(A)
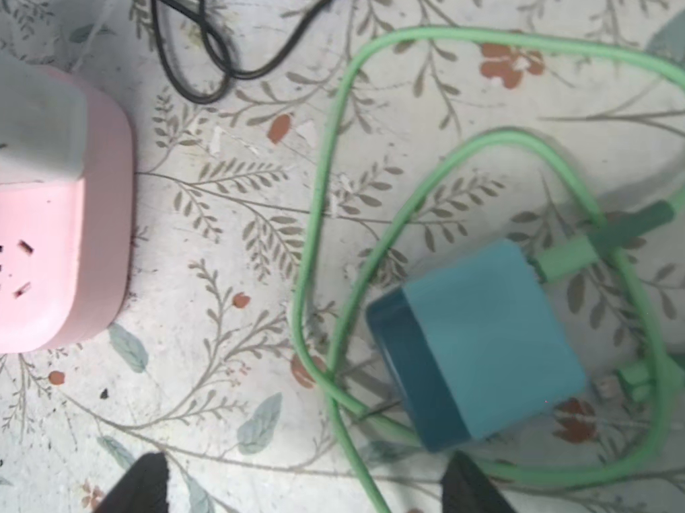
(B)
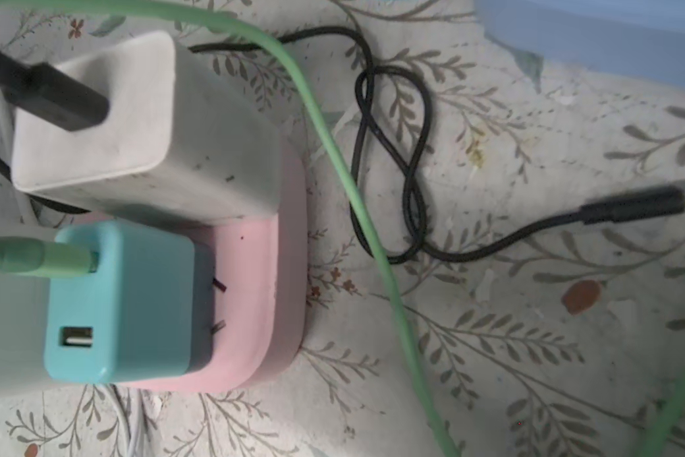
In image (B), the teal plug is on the left.
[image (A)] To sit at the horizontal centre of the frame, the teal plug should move left.
